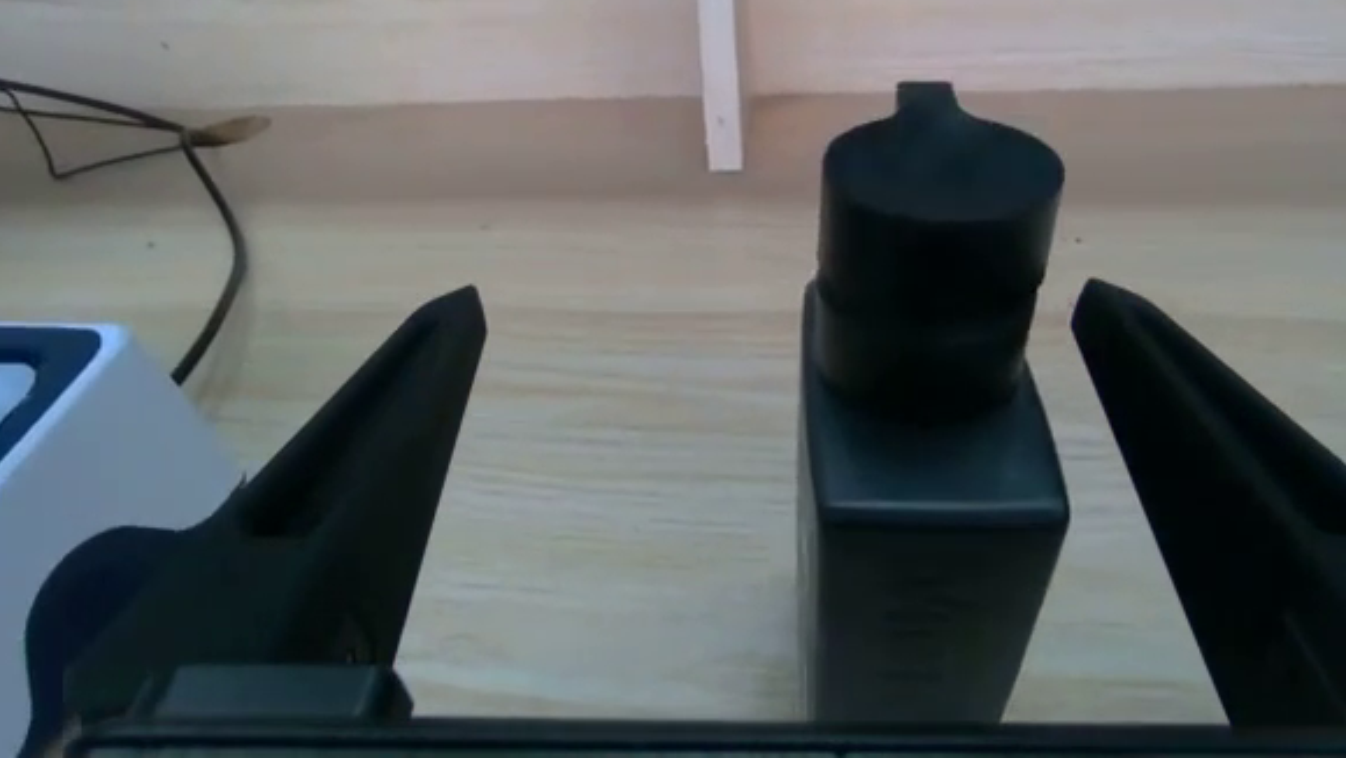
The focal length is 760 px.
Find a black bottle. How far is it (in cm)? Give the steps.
Position in the image: (931, 475)
Opposite edges: (803, 403), (1040, 403)
Size in pixels = 1040 - 803 = 237 px
Actual size: about 3.4 cm
Distance = focal length * actual size / size in pixels = 760 * 3.4 / 237 = 10.9 cm
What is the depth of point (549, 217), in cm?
37.4
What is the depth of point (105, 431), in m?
0.200
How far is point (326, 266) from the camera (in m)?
0.357
